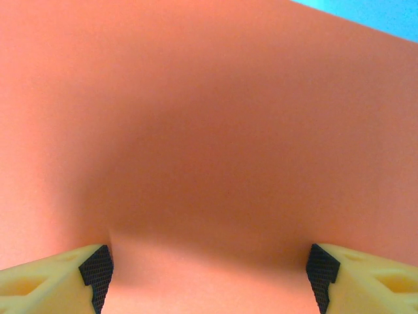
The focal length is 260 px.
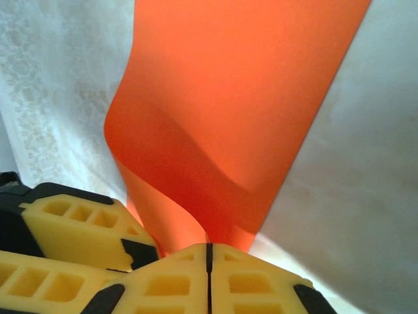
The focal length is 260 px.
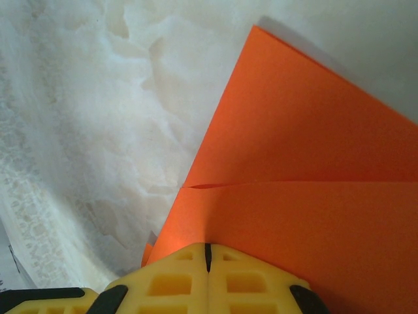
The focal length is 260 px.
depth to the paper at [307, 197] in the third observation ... 0.062 metres
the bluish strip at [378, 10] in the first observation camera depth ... 0.073 metres
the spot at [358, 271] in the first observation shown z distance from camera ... 0.068 metres
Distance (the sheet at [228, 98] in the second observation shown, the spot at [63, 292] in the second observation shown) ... 0.091 metres
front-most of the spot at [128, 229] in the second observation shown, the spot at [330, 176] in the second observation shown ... the spot at [330, 176] in the second observation shown
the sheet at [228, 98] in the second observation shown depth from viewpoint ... 0.093 metres
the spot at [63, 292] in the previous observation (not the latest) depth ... 0.091 metres
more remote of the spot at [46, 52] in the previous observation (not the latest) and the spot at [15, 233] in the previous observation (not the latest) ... the spot at [46, 52] in the previous observation (not the latest)
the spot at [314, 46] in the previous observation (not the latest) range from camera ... 0.068 metres
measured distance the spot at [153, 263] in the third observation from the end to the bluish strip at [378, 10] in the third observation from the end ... 0.107 metres
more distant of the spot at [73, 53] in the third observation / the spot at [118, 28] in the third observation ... the spot at [73, 53] in the third observation
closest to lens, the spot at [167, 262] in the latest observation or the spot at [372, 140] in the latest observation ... the spot at [372, 140] in the latest observation
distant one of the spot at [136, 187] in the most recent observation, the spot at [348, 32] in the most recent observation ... the spot at [136, 187] in the most recent observation
